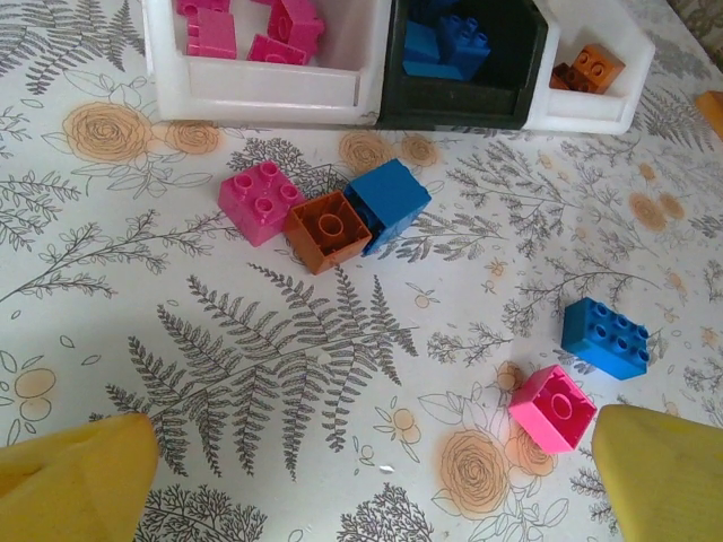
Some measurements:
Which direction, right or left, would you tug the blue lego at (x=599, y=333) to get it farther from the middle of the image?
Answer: Right.
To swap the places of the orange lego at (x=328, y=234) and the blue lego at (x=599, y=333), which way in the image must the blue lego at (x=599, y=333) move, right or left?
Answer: Left.
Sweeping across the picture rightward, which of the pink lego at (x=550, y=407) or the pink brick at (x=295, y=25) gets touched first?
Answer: The pink brick.
